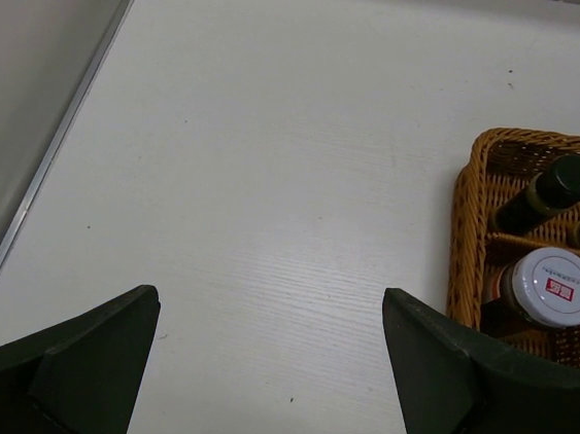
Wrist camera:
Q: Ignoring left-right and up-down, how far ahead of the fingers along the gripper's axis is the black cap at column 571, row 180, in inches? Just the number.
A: 6.6
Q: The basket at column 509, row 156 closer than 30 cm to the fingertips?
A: No.
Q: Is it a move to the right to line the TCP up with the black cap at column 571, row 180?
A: Yes.
